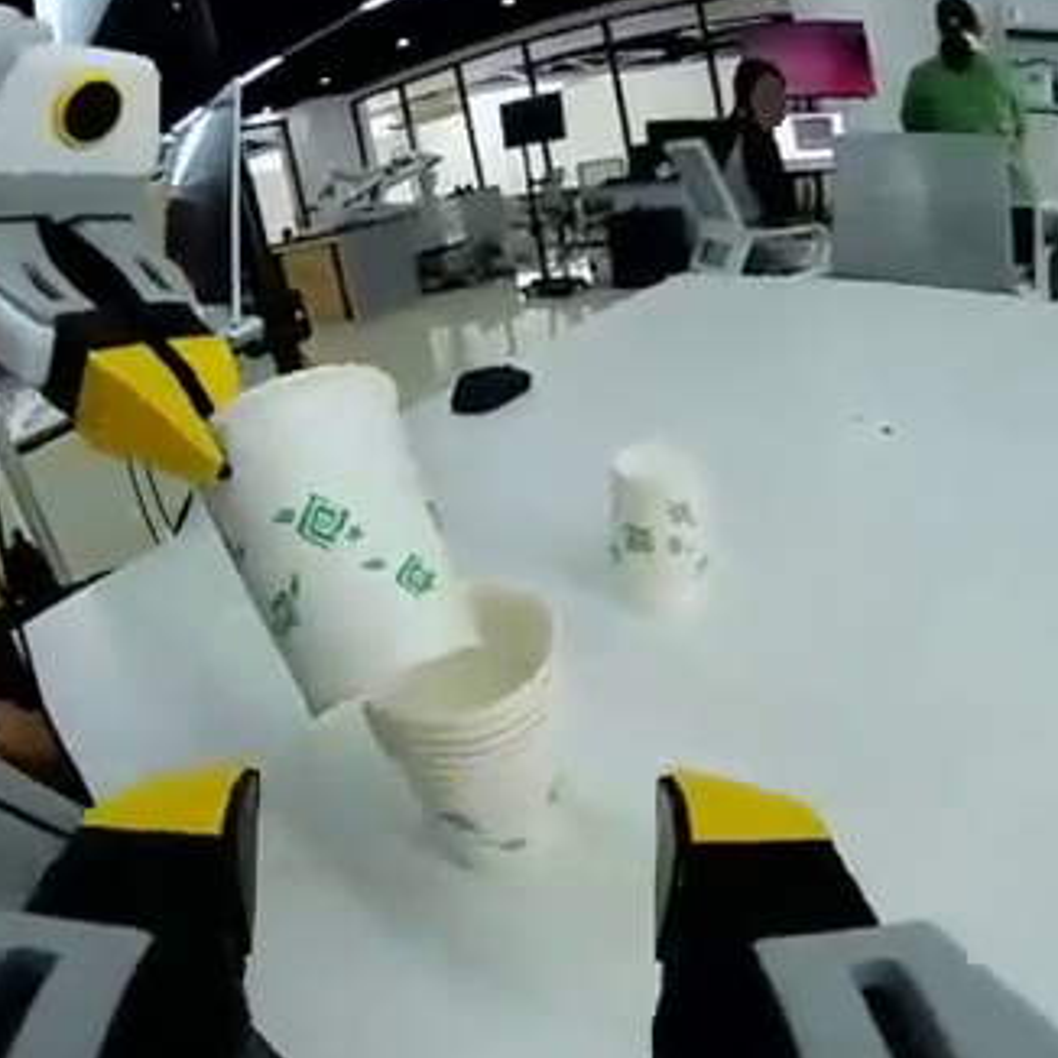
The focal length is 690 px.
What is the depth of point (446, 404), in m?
0.800
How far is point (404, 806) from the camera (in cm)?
29.0
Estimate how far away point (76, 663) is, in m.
0.444
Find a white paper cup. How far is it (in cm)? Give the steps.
Position in the image: (322, 514)
Opposite edges: (279, 382), (383, 685)
Size in the image = √((383 - 279)² + (685 - 382)²) = 320 px
True size ≈ 8.4 cm
Depth = focal length · true size / size in the image = 690 · 8.4 / 320 = 18.1 cm
